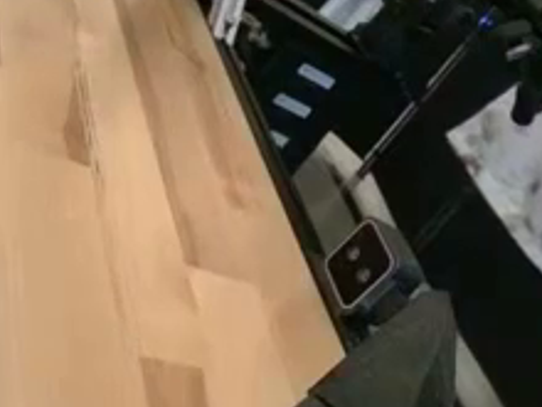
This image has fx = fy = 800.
How much farther from the camera is point (496, 398) than point (38, 146)?
The extra depth of point (496, 398) over point (38, 146) is 189.7 cm.

How much farther from the camera is point (434, 245) than point (11, 176)?
The extra depth of point (434, 245) over point (11, 176) is 229.7 cm.

How much farther from the camera is point (392, 141) than point (121, 70)?
The extra depth of point (392, 141) over point (121, 70) is 250.4 cm.

Find the depth of point (82, 156).
From the viewpoint of this photo, point (82, 156) is 45.7 cm away.

